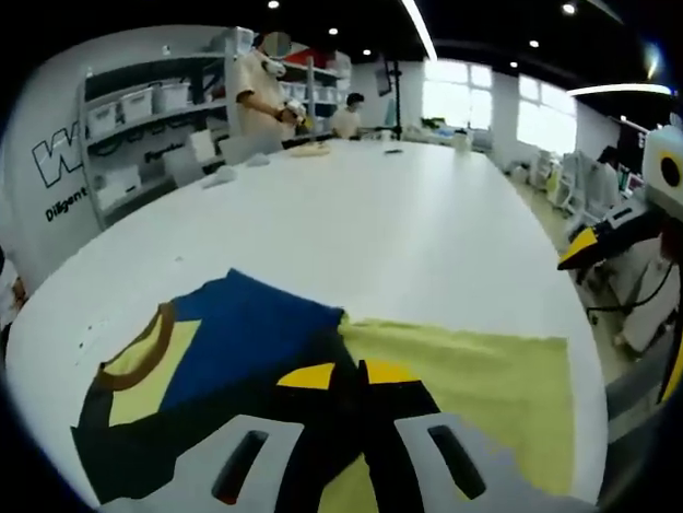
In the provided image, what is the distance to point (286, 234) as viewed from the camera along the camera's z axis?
35.7 cm

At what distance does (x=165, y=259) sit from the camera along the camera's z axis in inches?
12.18

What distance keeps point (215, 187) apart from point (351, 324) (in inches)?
27.49

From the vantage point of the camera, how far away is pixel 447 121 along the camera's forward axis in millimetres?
4394

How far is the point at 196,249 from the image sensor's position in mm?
332

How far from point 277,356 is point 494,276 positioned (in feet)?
0.864

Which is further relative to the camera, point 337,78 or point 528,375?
point 337,78

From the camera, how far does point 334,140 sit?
5.244ft

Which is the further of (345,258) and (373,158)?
(373,158)

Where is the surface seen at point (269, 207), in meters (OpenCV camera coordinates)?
(-0.151, -0.102, 0.462)

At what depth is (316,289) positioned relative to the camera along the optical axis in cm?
24.9

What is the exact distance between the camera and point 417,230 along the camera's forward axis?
35.4cm

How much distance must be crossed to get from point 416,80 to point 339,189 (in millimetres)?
5761

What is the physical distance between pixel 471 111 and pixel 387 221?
5722mm

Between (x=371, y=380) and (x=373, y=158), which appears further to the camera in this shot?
(x=373, y=158)

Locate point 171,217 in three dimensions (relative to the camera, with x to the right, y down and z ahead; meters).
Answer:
(-0.443, -0.101, 0.479)

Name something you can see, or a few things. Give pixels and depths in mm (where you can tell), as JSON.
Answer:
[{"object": "brown collar", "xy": [131, 362]}, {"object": "long white table", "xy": [407, 211], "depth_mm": 416}]

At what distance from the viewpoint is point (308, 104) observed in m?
2.824
